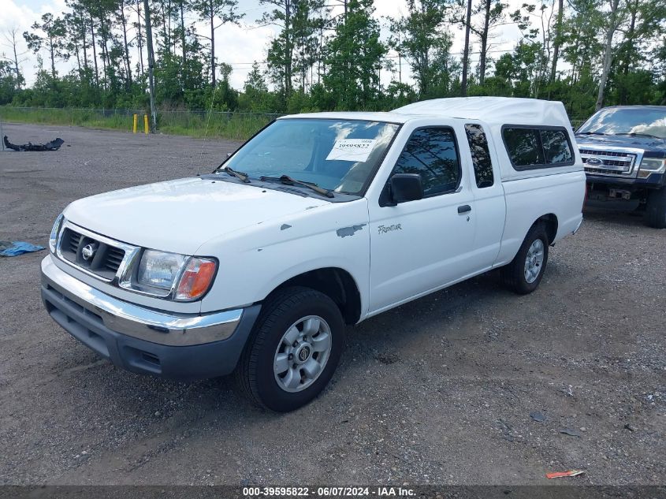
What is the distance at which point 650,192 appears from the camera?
9.80 metres

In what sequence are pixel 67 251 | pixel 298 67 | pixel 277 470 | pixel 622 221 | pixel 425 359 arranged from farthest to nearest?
pixel 298 67
pixel 622 221
pixel 425 359
pixel 67 251
pixel 277 470

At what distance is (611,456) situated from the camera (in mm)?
3236

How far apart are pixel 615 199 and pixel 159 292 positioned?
9.37m

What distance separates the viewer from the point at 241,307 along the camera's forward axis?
3.06 m

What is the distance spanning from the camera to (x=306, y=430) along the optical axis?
3385mm

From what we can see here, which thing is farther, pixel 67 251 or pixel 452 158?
pixel 452 158

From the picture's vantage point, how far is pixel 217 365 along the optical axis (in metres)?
3.02

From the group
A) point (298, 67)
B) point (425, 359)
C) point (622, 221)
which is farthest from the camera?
point (298, 67)

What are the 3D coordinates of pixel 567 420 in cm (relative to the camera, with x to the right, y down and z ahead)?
(154, 112, 359)

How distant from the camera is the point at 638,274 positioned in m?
6.92

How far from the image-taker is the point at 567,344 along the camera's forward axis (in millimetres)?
4805

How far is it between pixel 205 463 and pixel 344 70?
32489 millimetres

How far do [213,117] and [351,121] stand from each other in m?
31.4

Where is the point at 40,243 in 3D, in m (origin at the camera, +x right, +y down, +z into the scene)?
(-3.89, -0.08, 7.29)

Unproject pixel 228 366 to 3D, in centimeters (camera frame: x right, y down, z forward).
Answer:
(-59, 66, 308)

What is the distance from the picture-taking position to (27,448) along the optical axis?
311 cm

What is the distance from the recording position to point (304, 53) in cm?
4659

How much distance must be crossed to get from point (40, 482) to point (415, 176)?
285 centimetres

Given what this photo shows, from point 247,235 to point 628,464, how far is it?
8.39 ft

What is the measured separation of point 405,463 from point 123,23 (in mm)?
75264

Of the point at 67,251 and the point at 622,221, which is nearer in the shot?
the point at 67,251

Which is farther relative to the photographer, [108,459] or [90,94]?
[90,94]
